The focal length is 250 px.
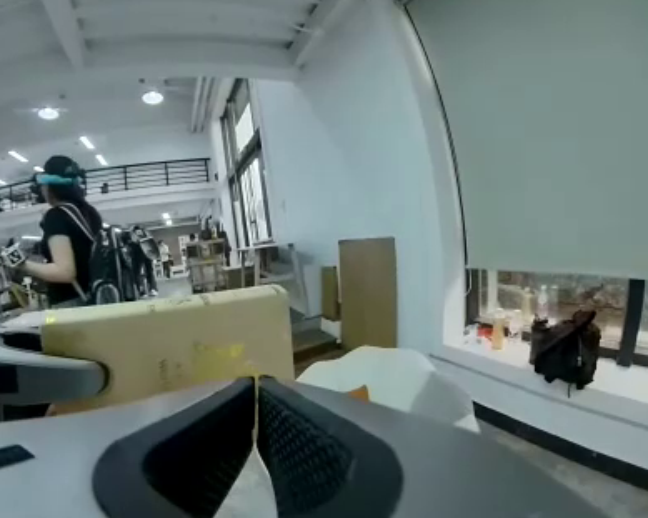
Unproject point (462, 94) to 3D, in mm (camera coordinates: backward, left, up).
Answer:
(-1301, -862, 943)

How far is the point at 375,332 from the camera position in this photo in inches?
75.57

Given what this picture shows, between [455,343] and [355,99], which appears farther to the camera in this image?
[355,99]

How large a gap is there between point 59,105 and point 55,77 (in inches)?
191.27

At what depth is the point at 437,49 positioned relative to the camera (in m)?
1.32

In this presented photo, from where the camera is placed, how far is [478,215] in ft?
4.61

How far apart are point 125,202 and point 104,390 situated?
5.87 m

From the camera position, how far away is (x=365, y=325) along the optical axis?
2.00 m

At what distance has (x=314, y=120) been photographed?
7.233ft

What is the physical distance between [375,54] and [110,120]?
19.361 feet

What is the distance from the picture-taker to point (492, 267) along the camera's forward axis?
1.38 meters

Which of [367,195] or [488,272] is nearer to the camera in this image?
[488,272]

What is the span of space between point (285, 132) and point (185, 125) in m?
3.96

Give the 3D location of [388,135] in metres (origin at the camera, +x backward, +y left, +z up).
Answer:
(-1.582, -0.452, 0.798)

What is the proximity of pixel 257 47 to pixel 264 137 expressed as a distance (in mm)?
1343

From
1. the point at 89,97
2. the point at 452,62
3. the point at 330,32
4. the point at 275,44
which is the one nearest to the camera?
the point at 452,62

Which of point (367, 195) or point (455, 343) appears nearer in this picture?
point (455, 343)

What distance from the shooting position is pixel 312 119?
7.296 feet

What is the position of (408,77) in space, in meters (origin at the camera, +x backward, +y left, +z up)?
(-1.338, -0.563, 1.072)

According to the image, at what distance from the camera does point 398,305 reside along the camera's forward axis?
1744 millimetres

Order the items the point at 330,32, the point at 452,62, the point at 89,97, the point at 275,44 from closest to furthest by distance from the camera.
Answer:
the point at 452,62 → the point at 330,32 → the point at 275,44 → the point at 89,97

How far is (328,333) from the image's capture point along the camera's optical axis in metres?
2.26

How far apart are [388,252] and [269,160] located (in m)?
2.19
